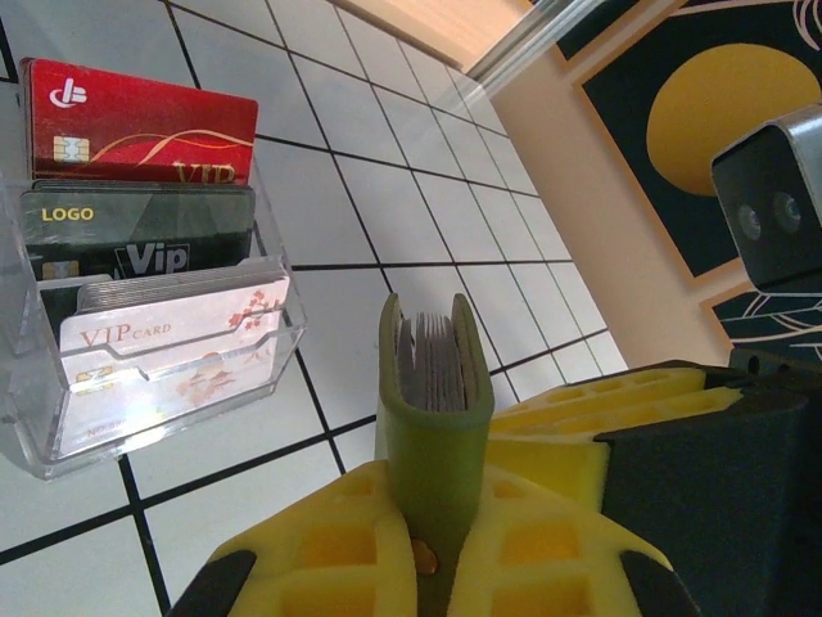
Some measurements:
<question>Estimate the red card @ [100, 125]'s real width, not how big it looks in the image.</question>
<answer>3.6 cm</answer>
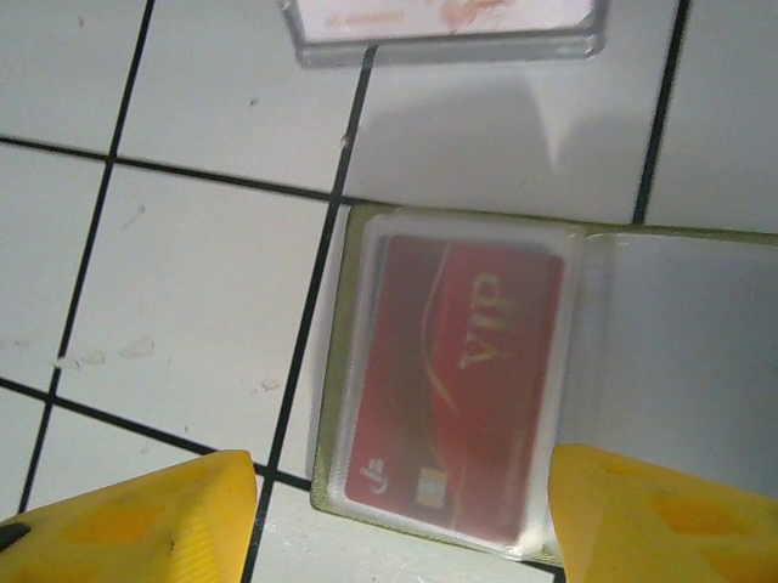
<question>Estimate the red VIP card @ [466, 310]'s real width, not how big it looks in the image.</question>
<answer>5.4 cm</answer>
